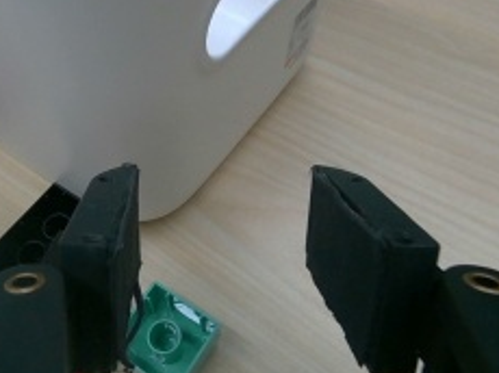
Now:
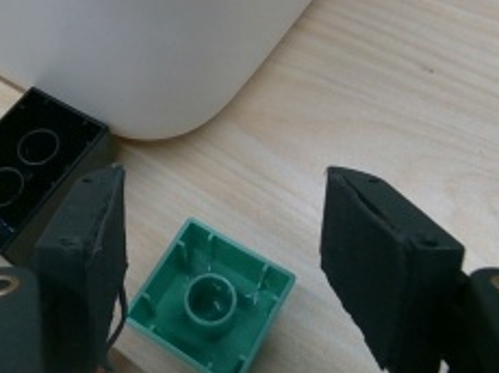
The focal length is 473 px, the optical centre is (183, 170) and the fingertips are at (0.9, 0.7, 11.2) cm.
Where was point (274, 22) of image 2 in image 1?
[233, 123]
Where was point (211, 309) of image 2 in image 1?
[168, 342]
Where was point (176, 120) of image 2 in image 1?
[158, 202]
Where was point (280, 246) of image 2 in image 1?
[221, 300]
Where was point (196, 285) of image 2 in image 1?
[155, 326]
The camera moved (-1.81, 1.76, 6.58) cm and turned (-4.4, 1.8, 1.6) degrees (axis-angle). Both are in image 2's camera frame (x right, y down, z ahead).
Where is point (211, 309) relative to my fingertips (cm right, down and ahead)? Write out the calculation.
Match in image 1: (168, 342)
Lens distortion: small
Corrected for the turn = (168, 342) rotated by (4.4, -1.8, -1.6) degrees = (158, 303)
Parallax in x = 158 - 211 = -53 px
Pixels from centre = 158 - 183 = -25 px
Depth = (focal length * move right - pixels from centre * move ahead) / parallax = (473 * (-1.81) - (-25) * 6.58) / (-53) = (-856.13 - (-164.5)) / (-53) = -691.63 / (-53) = 13.0 cm
Right of the camera = (x - centre x) * depth / focal length = (211 - 183) * 13.0 / 473 = 0.8 cm
Down from the camera = (y - centre y) * depth / focal length = (309 - 170) * 13.0 / 473 = 3.8 cm
Offset = (right, down, depth) - fingertips = (0.8, 3.8, 13.0) - (0.9, 0.7, 11.2) = (-0.1, 3.1, 1.8) cm
Between the fingers? no
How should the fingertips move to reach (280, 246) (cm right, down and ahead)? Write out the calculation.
Match in image 1: (221, 300)
Lens distortion: small
Corrected for the turn = (221, 300) rotated by (4.4, -1.8, -1.6) degrees = (209, 261)
Parallax in x = 209 - 280 = -71 px
Pixels from centre = 209 - 183 = 26 px
Depth = (focal length * move right - pixels from centre * move ahead) / parallax = (473 * (-1.81) - 26 * 6.58) / (-71) = (-856.13 - 171.08) / (-71) = -1027.21 / (-71) = 14.5 cm
Right of the camera = (x - centre x) * depth / focal length = (280 - 183) * 14.5 / 473 = 3.0 cm
Down from the camera = (y - centre y) * depth / focal length = (246 - 170) * 14.5 / 473 = 2.3 cm
Offset = (right, down, depth) - fingertips = (3.0, 2.3, 14.5) - (0.9, 0.7, 11.2) = (2.1, 1.6, 3.3) cm
Between the fingers? no
